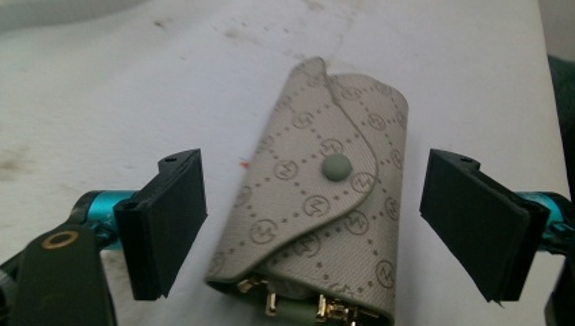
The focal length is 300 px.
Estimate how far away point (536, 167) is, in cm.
15.5
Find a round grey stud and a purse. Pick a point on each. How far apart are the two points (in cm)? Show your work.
Round grey stud: pixel (336, 166), depth ≈ 10.3 cm
Purse: pixel (304, 261), depth ≈ 9.1 cm
Gap across the image ≈ 3.1 cm
Depth gap = 10.3 - 9.1 = 1.2 cm
Straight-line distance = √(gap across the image² + depth gap²) = √(3.1² + 1.2²) = 3.3 cm
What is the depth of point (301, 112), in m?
0.123
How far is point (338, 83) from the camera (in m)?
0.142
